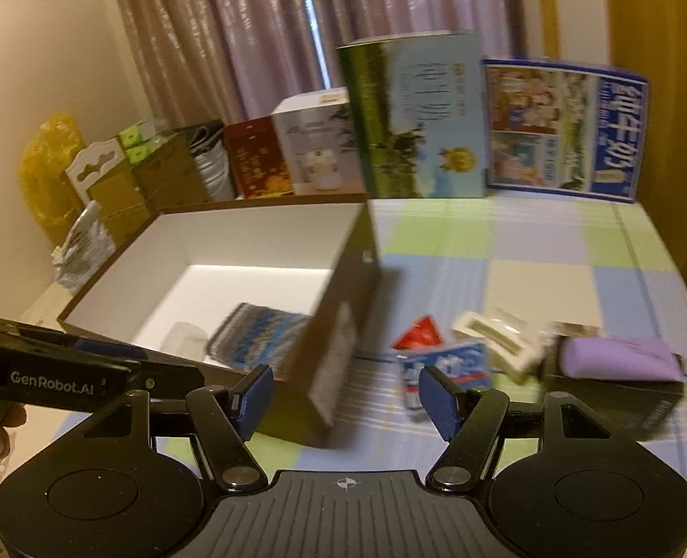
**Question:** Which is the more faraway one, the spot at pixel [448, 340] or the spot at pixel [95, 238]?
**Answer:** the spot at pixel [95, 238]

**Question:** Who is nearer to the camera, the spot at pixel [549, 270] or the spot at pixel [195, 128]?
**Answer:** the spot at pixel [549, 270]

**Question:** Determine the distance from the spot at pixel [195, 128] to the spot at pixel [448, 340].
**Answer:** about 157.7 cm

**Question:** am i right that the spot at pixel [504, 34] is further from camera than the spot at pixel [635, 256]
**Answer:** yes

